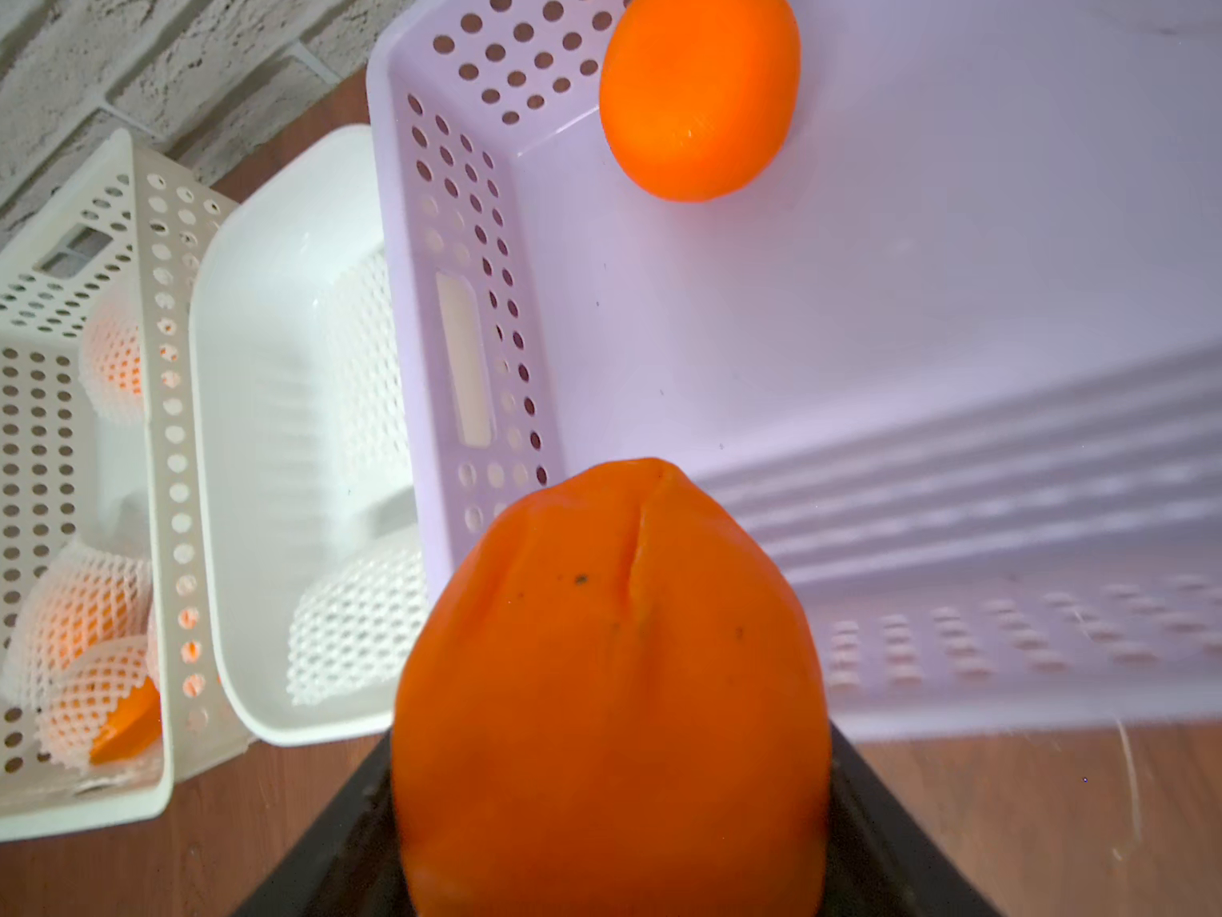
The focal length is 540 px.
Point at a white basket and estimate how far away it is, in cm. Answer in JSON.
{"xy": [50, 471], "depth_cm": 41.5}
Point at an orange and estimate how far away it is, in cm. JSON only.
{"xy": [700, 65], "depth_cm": 18.4}
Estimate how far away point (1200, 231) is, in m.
0.165
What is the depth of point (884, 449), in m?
0.197
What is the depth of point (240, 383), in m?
0.295
